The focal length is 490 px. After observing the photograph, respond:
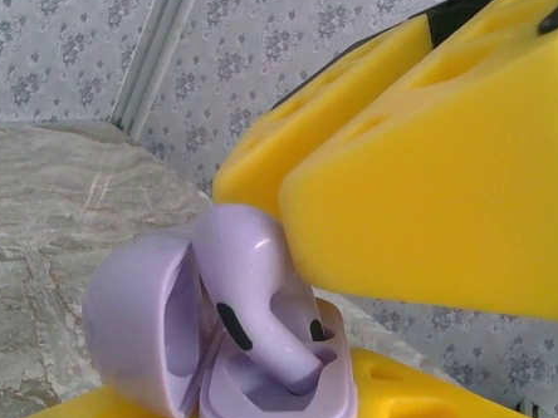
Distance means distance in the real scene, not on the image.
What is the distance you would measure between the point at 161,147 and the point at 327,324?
79.5 centimetres

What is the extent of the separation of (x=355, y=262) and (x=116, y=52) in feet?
2.562

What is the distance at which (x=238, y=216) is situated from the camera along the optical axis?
69 mm

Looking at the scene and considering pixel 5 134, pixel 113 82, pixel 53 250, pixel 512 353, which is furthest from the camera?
pixel 113 82

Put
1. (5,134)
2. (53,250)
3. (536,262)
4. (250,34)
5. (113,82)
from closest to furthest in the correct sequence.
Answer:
(536,262)
(53,250)
(5,134)
(250,34)
(113,82)

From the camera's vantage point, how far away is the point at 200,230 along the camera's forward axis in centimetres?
7.0

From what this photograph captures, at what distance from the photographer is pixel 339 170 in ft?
0.192

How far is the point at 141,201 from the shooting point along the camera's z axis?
2.005 ft

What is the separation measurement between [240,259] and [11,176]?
0.544m

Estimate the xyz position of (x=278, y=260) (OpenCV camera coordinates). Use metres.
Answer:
(0.000, 0.007, 0.069)

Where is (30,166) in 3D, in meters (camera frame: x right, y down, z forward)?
(-0.287, -0.049, 0.559)

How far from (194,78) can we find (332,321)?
0.755 meters

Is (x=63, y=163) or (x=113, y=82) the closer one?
(x=63, y=163)

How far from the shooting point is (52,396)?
1.098 feet

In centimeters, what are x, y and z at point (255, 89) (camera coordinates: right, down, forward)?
(-3.6, -18.1, 74.4)

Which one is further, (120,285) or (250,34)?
(250,34)

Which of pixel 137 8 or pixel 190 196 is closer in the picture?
pixel 190 196

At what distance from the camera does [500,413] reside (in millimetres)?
66

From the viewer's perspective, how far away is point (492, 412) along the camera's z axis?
2.62 inches

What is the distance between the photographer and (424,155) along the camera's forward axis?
0.056 meters

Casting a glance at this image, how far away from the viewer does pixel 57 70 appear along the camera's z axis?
67.6cm

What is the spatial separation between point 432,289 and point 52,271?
43.9cm

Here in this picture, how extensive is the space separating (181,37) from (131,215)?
14.01 inches
